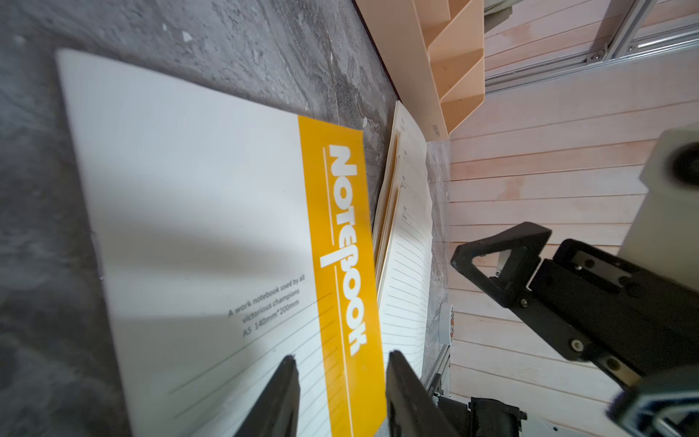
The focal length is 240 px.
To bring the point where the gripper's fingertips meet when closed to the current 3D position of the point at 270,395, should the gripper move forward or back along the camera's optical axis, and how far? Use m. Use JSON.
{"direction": "back", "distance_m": 0.023}

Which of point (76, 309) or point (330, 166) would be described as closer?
point (76, 309)

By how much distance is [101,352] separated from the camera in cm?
7.1

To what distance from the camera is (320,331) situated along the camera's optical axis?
156 mm

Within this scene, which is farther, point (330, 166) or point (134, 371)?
point (330, 166)

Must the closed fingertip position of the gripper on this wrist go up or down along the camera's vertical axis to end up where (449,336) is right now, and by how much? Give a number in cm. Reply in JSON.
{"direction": "down", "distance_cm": 19.5}

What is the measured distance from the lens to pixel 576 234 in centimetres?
62.8

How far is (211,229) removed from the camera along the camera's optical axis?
99 mm

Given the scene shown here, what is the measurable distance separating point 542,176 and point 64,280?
2.889 ft

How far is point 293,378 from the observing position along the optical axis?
0.274 feet

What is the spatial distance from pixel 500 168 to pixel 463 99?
1.479 feet

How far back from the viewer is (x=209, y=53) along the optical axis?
99mm

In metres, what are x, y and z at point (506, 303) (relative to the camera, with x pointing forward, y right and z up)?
(0.192, 0.129, -0.059)

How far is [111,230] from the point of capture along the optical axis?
0.239 ft

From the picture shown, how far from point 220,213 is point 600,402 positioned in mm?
906

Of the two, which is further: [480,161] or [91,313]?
[480,161]

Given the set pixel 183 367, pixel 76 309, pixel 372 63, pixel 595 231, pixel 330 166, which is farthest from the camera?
pixel 595 231

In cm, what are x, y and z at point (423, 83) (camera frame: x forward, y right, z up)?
(27.1, 8.9, 14.5)

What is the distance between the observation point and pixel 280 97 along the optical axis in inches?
5.23

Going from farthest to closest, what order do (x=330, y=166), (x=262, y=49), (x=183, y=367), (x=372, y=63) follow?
(x=372, y=63)
(x=330, y=166)
(x=262, y=49)
(x=183, y=367)

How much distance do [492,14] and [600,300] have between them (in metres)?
0.31

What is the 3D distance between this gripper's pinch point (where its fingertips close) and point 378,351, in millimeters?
146

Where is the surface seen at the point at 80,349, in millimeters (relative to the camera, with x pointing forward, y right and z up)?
(67, -72, -33)

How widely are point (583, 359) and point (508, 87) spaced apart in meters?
0.79

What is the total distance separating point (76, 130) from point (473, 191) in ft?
2.74

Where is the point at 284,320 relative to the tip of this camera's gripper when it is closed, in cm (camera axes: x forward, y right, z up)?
(3.7, -3.1, 0.1)

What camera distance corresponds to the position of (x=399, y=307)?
290mm
